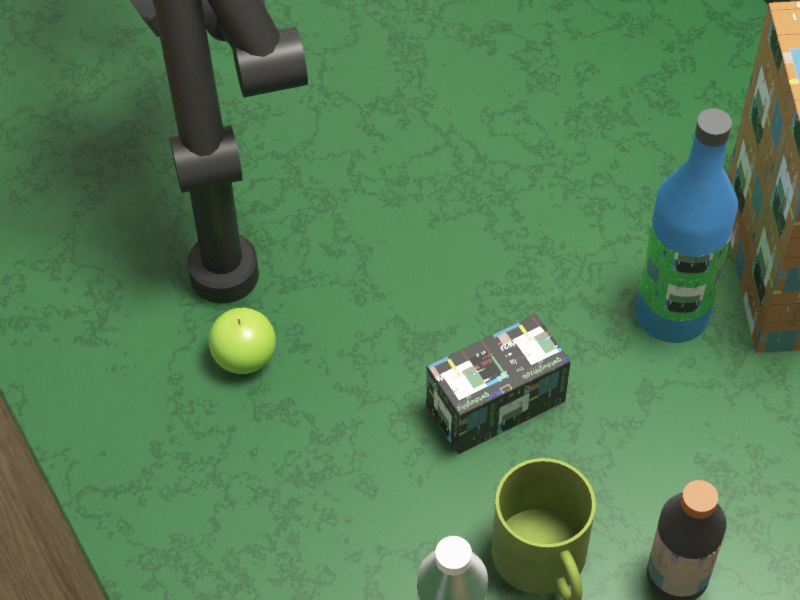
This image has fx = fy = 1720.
What's the camera depth reading for the mug near (543, 517)? Tell me briefly.
It's 1.63 m away.
How far is the mug near (543, 517) away from the bottle near (686, 543)? Tell me briefly.
About 0.18 m, straight-line.
Please determine whether the spot at (751, 45) is closer to the camera than the bottle near (686, 543).
Nope.
What's the distance from my viewpoint to the box near (497, 383)? Tell me briefly.
1.63 m or so.
